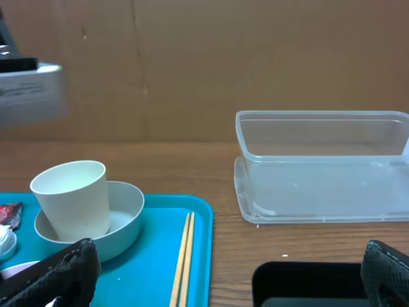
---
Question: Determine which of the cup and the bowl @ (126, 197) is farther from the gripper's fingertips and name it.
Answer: the bowl

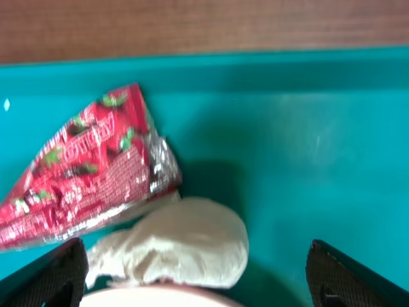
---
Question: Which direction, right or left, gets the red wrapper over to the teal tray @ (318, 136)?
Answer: right

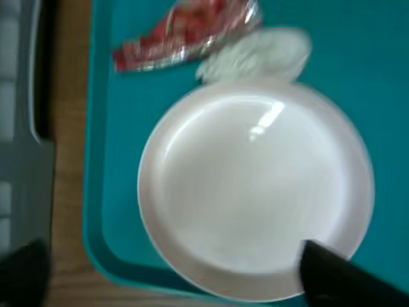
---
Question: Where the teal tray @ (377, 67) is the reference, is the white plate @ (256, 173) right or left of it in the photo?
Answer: left

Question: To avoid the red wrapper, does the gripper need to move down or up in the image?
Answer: down

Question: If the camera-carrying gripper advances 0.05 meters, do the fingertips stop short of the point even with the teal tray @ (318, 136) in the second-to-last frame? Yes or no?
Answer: yes

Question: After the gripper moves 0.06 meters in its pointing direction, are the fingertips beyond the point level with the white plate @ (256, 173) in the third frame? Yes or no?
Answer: no

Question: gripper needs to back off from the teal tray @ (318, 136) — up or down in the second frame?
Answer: down

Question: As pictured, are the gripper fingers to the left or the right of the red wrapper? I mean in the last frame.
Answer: left

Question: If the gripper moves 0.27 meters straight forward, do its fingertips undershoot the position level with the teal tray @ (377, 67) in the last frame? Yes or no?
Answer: no

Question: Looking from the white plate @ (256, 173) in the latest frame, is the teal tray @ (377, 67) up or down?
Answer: up

